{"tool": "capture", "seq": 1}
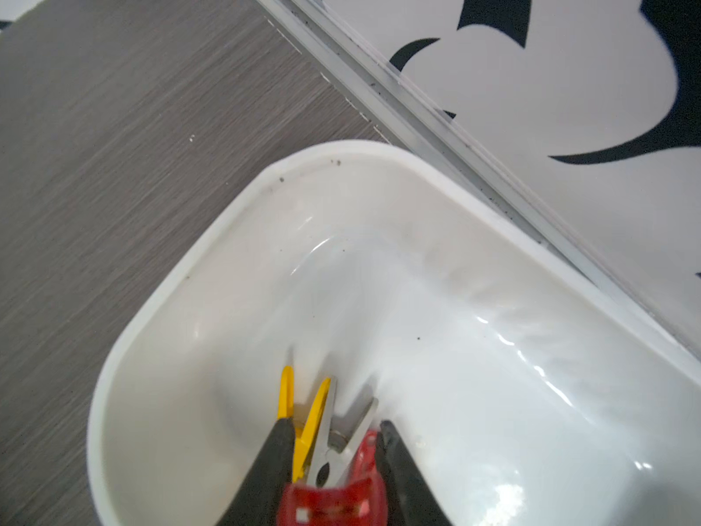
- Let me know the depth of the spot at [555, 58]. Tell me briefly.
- The spot at [555, 58] sits about 14.9 cm away.
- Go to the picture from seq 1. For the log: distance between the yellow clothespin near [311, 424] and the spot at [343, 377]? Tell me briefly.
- Close to 2.7 cm.
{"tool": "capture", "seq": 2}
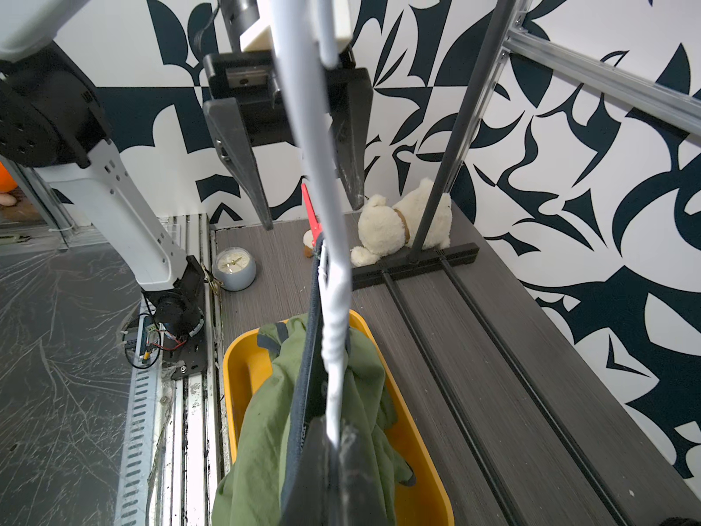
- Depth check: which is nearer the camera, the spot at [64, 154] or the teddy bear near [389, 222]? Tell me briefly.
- It looks like the spot at [64, 154] is nearer.
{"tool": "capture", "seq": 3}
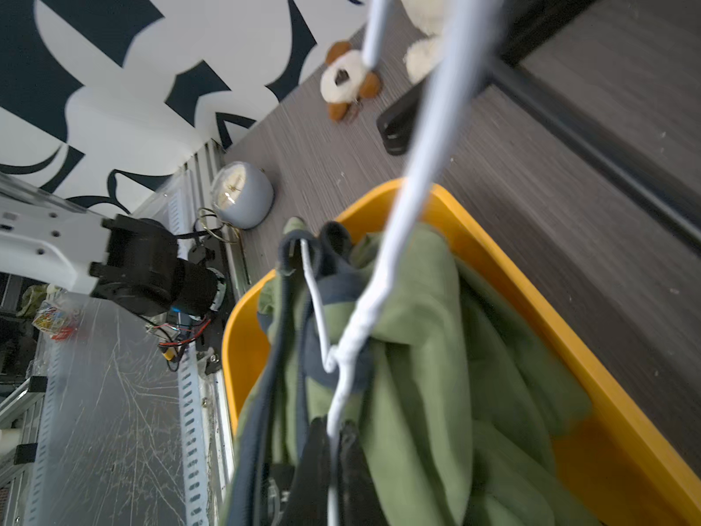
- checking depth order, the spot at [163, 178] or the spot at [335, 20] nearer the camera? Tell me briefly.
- The spot at [335, 20] is the nearer one.
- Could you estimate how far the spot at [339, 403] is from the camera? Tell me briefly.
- Depth: 10.3 cm.
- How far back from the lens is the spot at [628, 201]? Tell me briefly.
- It's 22.9 cm away.
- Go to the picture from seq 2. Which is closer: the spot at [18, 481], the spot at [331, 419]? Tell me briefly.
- The spot at [331, 419] is nearer the lens.
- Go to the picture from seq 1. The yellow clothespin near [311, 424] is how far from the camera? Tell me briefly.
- 14.0 cm from the camera.
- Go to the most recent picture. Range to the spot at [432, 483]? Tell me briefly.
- Approximately 12.4 cm.
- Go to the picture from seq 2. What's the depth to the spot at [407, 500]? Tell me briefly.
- I'd say 42.2 cm.
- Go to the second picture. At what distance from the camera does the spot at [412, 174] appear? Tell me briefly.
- That's 89.4 cm.
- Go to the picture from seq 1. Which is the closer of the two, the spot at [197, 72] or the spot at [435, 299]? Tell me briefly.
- The nearer one is the spot at [435, 299].
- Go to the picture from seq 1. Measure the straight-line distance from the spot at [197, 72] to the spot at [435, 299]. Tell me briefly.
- Best guess: 22.0 cm.
